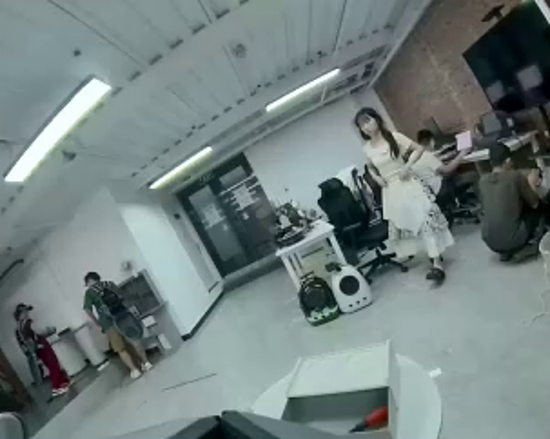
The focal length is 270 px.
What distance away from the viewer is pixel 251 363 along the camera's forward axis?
7.686 feet

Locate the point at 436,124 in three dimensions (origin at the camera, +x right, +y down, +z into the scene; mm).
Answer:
(2188, -1336, 3628)

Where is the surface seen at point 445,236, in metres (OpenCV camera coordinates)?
(1.525, 0.101, 2.360)

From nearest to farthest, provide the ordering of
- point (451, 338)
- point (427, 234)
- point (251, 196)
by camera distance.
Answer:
1. point (451, 338)
2. point (427, 234)
3. point (251, 196)

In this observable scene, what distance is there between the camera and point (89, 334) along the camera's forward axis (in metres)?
3.628

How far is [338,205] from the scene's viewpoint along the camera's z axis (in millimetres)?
3305

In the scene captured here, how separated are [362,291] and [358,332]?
45.4 cm

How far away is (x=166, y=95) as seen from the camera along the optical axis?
3.035m

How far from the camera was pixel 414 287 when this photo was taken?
2365mm

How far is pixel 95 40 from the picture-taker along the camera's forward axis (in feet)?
5.660

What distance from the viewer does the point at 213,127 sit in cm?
437.5

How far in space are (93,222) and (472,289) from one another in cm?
478.9

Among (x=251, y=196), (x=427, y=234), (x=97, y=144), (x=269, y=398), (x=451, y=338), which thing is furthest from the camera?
(x=251, y=196)

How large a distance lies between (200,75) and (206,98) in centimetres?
59.7

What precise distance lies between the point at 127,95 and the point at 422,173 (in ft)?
10.758

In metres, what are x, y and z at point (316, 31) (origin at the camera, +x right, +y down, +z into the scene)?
(0.607, -2.463, 3.461)

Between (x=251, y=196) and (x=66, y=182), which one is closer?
(x=66, y=182)

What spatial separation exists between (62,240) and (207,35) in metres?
3.820

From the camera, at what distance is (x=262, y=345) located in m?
2.630

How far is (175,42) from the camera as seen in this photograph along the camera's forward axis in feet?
7.609

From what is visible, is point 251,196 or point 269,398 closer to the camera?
point 269,398

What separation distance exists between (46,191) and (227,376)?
10.831ft

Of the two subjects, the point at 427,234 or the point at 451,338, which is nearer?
the point at 451,338
